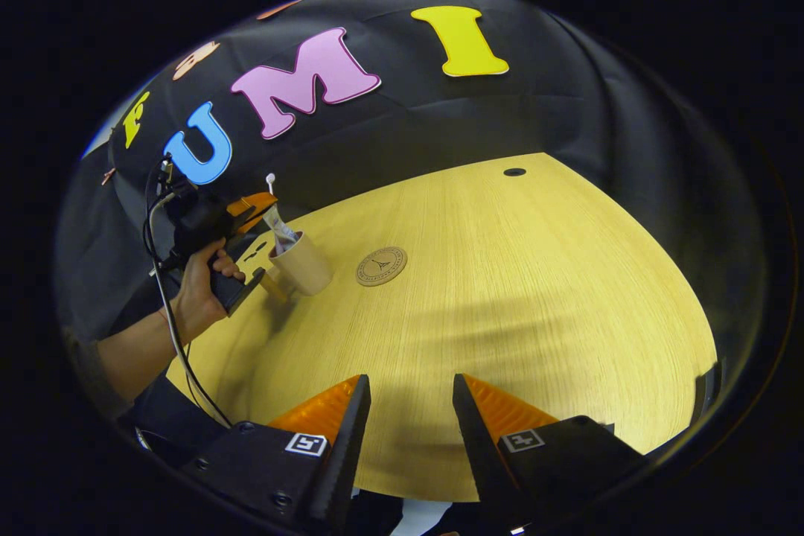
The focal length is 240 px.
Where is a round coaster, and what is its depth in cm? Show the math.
Position in the image: (383, 265)
Edges: (356, 278), (405, 254)
Span in the image = √((405 − 356)² + (278 − 254)²) = 55 px
True span ≈ 9.2 cm
Distance = focal length × true span ÷ span in the image = 240 × 9.2 ÷ 55 = 40.1 cm
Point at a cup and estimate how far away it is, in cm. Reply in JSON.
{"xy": [301, 263], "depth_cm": 36.9}
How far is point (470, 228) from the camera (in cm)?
37.0
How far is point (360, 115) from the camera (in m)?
0.46
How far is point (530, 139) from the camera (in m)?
0.48
